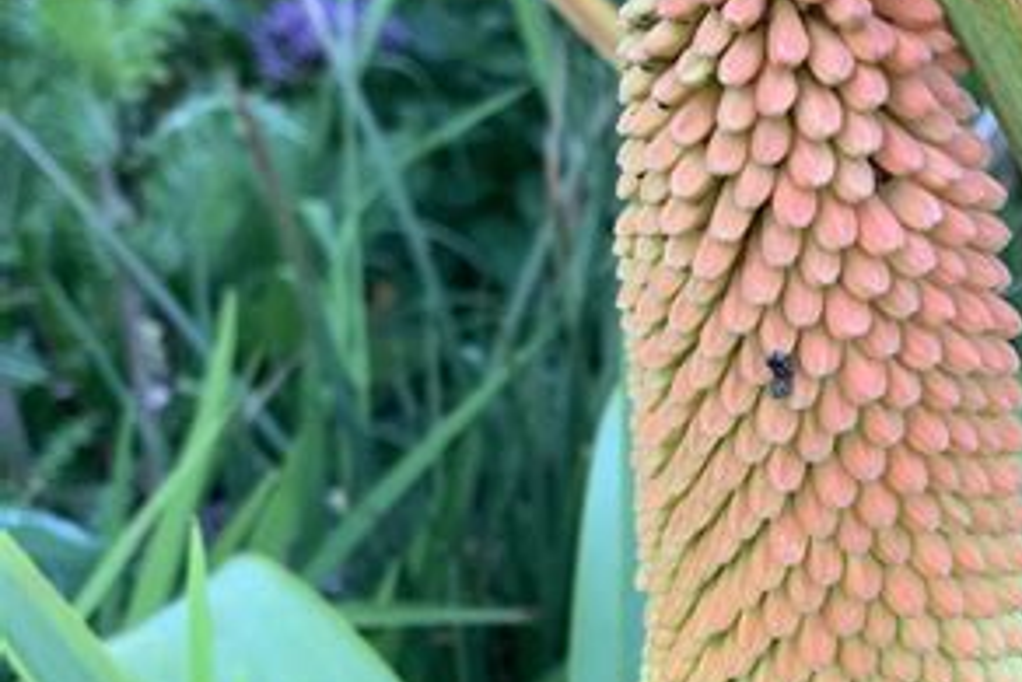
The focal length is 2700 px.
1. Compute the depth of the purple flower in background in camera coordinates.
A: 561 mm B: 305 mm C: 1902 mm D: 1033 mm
D
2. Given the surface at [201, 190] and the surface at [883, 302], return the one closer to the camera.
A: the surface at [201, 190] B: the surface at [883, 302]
B
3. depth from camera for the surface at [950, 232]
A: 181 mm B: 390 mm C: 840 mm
B
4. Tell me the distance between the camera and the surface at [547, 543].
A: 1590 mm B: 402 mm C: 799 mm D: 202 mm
C
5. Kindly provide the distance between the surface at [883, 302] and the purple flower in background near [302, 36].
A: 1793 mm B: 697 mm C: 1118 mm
B
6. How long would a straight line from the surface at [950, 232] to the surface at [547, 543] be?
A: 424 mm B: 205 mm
A
